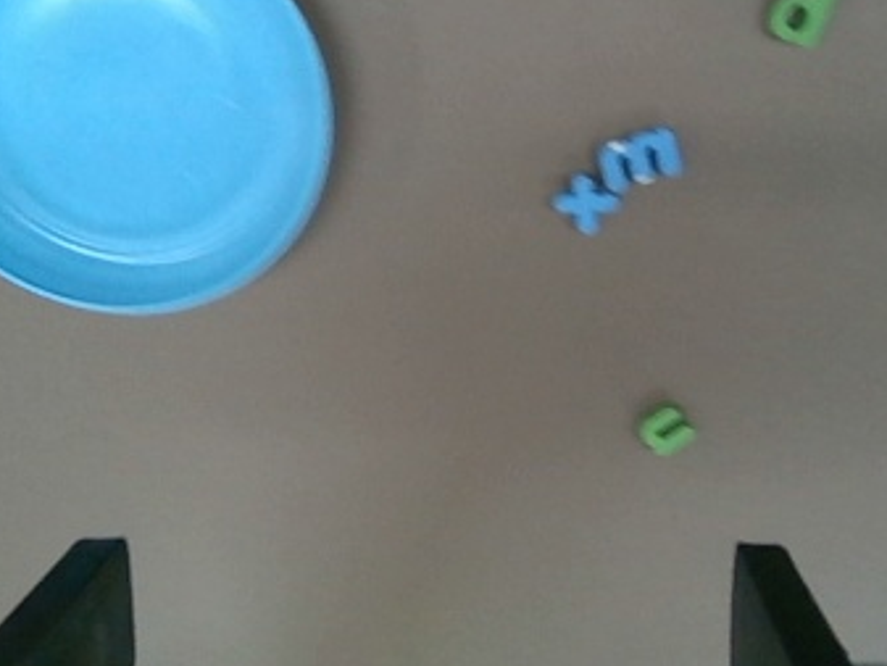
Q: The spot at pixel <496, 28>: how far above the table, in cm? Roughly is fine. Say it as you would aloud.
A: Zero centimetres.
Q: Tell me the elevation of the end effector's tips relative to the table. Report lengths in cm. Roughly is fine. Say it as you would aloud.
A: Thirty-five centimetres.
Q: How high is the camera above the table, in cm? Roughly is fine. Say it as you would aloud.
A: Forty-eight centimetres.
